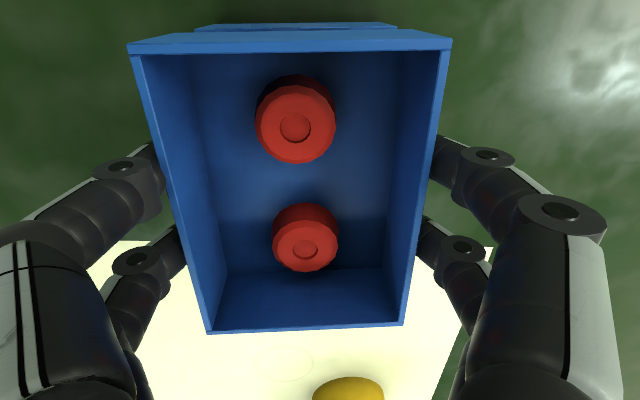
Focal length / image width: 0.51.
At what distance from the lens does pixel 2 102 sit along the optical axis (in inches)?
7.68

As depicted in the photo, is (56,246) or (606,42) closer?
(56,246)

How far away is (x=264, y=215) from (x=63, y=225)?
9.3cm

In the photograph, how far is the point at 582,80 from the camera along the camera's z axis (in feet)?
0.671

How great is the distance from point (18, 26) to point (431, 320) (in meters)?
0.359

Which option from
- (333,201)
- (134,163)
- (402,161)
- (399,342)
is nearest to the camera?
(134,163)

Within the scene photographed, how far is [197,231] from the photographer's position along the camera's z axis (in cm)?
13.4

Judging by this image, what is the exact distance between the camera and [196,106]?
0.444 feet

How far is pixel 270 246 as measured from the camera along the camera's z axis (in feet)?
0.568

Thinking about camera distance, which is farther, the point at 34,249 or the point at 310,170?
the point at 310,170

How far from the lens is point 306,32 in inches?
4.64

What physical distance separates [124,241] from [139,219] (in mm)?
179

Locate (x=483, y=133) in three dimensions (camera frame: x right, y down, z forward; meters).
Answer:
(0.107, -0.044, 0.219)

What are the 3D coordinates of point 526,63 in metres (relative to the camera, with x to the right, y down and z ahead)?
(0.123, -0.081, 0.198)

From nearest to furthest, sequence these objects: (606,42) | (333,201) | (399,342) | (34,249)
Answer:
1. (34,249)
2. (333,201)
3. (606,42)
4. (399,342)

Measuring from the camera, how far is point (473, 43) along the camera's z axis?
0.191 m

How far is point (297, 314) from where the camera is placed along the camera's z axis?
0.157 m

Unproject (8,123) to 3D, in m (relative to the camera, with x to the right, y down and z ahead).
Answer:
(-0.188, -0.046, 0.201)

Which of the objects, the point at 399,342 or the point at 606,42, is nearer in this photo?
the point at 606,42

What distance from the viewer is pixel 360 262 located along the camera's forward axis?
181 mm

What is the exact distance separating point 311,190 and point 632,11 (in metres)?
0.207
